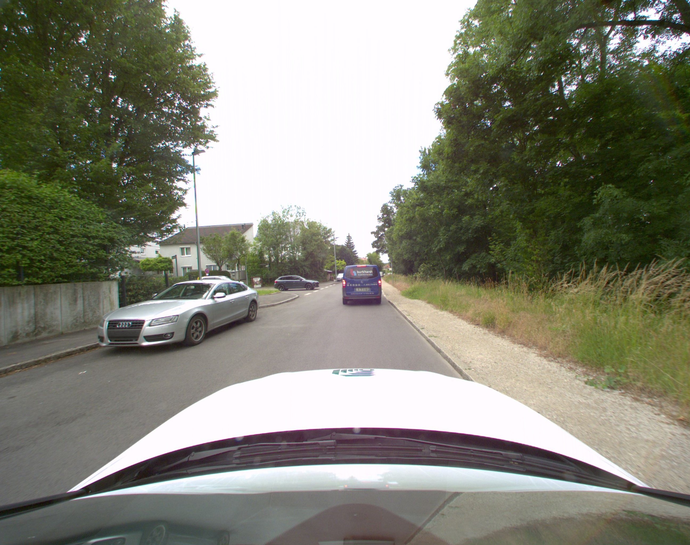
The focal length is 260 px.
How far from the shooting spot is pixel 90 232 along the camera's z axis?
23.5ft

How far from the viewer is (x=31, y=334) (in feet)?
18.9

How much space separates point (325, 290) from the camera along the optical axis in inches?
877

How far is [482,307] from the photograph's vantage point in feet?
23.1

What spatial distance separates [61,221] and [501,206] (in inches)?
514

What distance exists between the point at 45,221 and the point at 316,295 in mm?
12892

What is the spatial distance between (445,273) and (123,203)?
20675 millimetres

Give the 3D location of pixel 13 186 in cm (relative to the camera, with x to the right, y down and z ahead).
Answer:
(-753, -187, 579)

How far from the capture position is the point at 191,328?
548 cm

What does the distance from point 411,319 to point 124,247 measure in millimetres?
9140

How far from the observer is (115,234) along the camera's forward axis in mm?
7844

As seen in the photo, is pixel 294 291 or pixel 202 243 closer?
pixel 294 291

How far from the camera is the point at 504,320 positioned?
5.62m

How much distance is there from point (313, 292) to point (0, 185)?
1595 centimetres

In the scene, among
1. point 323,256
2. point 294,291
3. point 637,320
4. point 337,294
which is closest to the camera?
point 637,320

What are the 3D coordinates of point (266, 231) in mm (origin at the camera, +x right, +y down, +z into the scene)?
(-11345, -5208, 34990)

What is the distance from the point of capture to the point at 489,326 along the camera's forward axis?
5981mm

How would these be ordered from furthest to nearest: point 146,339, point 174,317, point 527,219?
1. point 527,219
2. point 174,317
3. point 146,339

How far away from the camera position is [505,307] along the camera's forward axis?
6439 millimetres

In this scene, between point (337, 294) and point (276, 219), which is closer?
point (337, 294)

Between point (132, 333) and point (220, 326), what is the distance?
1.84m

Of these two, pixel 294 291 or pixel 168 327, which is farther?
pixel 294 291

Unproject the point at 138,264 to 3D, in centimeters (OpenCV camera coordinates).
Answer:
(-709, -22, 868)
